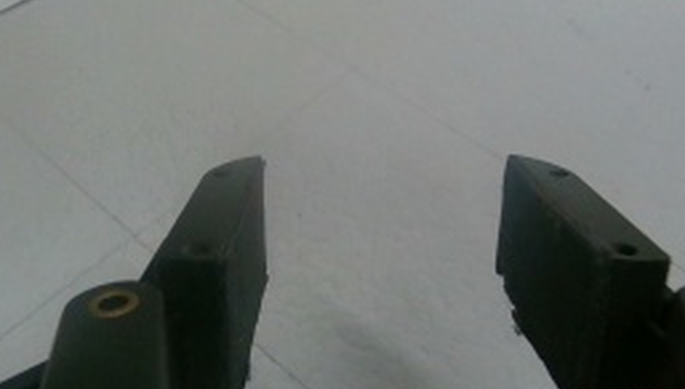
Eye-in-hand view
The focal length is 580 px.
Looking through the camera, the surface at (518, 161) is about 0.099 m away.
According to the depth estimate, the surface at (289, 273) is 0.145 m from the camera.
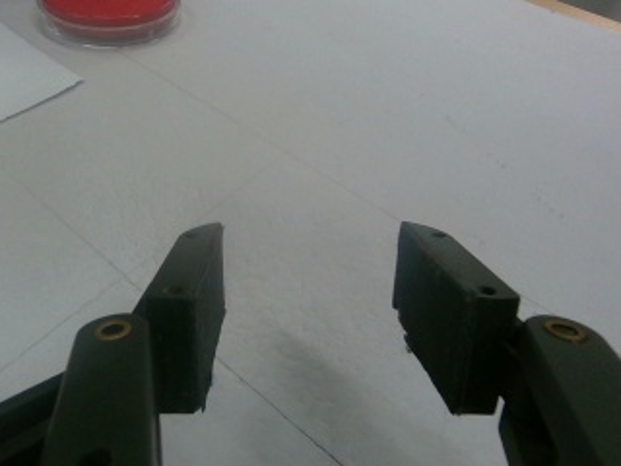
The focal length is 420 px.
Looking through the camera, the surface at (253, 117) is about 0.205 m away.
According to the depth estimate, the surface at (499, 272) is 0.168 m from the camera.
